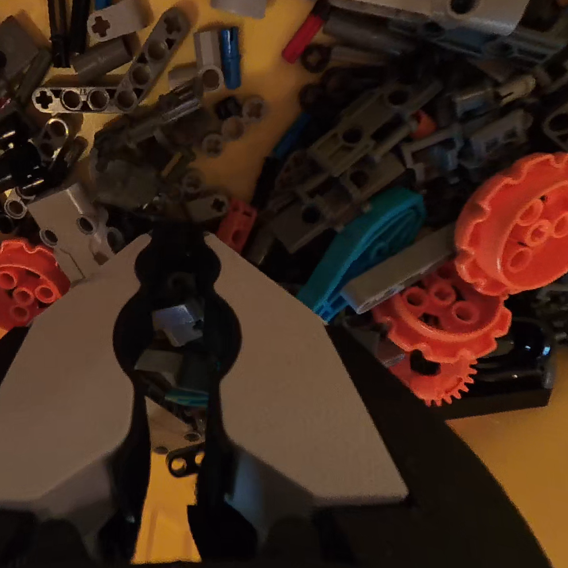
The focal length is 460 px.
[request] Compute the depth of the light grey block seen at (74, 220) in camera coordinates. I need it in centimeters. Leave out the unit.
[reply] 13.3
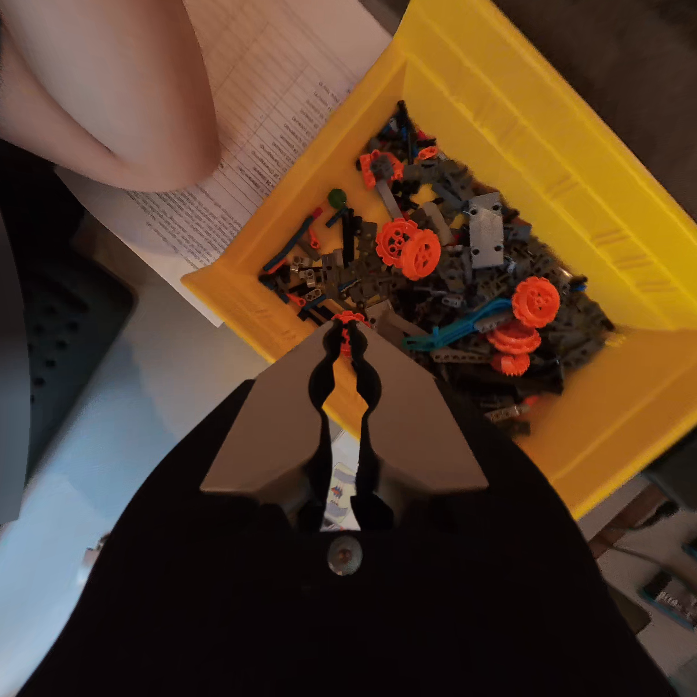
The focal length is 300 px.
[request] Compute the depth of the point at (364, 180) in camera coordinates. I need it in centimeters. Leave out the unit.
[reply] 25.4
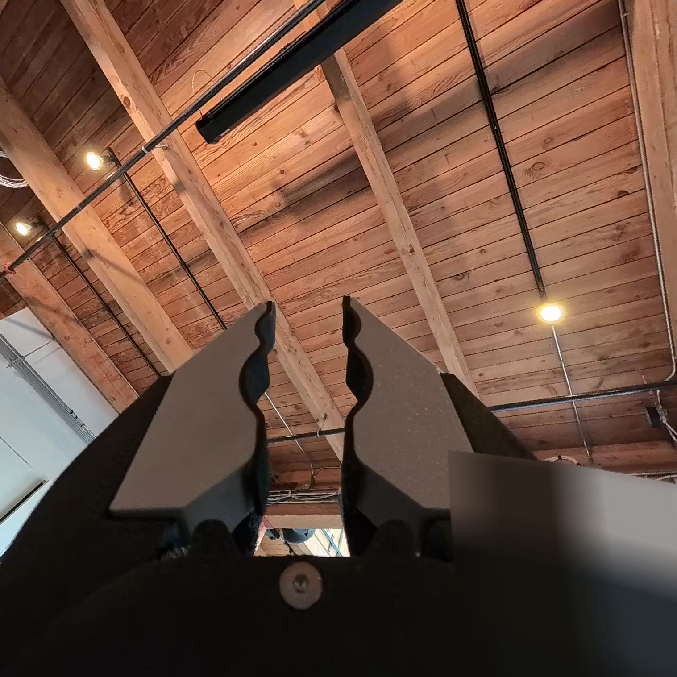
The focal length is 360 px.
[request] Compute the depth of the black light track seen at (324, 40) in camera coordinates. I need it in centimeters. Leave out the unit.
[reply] 160.8
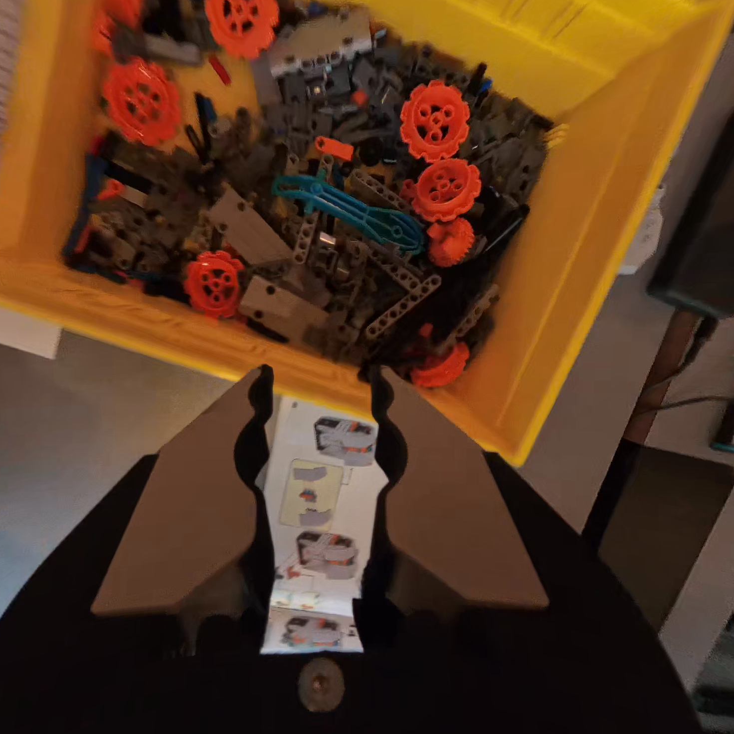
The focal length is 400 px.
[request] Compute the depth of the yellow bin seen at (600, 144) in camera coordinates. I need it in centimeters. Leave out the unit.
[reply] 23.6
